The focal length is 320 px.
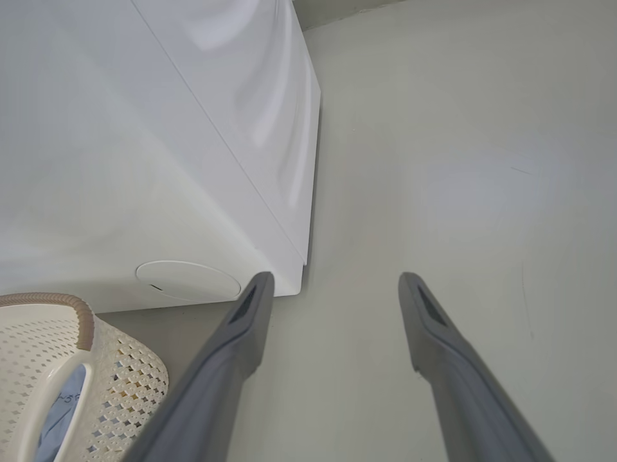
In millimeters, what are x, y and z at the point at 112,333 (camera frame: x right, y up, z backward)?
(-193, -101, -319)

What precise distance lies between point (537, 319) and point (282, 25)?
17.84 inches

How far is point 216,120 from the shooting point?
239mm

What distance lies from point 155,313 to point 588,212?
1.800 feet

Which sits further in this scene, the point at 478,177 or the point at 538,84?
the point at 538,84

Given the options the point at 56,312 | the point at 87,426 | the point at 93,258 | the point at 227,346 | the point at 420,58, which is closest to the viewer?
the point at 227,346

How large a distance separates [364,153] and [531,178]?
22.7 cm

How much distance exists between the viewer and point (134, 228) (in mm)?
261

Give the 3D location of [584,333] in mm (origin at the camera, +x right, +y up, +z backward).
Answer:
(249, -93, -264)

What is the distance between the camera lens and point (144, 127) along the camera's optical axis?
177 millimetres

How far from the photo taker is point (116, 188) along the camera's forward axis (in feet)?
0.723

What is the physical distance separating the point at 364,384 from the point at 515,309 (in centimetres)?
16.6

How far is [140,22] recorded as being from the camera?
0.175 m

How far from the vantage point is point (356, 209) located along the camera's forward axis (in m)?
0.428

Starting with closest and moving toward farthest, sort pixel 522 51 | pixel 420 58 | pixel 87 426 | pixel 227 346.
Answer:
pixel 227 346
pixel 87 426
pixel 522 51
pixel 420 58

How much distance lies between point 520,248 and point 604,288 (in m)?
0.080

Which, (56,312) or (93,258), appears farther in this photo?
(56,312)

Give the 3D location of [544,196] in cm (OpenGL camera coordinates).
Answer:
(27.3, 4.0, -34.5)

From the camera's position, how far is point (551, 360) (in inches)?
10.37

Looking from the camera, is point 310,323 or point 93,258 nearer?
point 93,258

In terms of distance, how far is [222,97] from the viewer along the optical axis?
0.819 ft

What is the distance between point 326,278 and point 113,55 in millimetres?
296

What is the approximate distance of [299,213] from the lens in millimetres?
390
